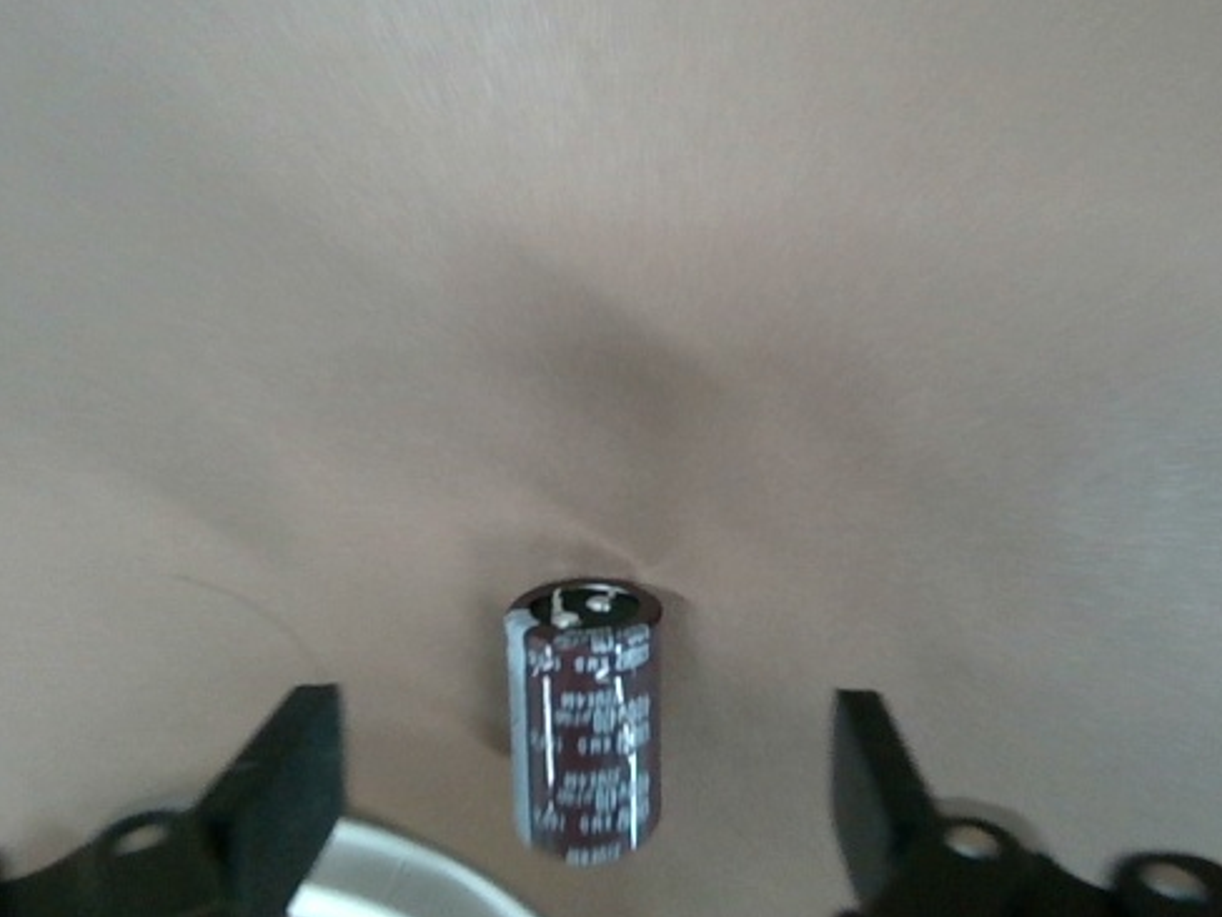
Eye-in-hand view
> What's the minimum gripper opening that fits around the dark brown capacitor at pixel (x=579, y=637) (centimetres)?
Approximately 2.8 centimetres.
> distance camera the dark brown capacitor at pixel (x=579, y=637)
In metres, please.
About 0.182 metres from the camera.
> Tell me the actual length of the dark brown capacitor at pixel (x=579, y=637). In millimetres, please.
Probably 54 millimetres.
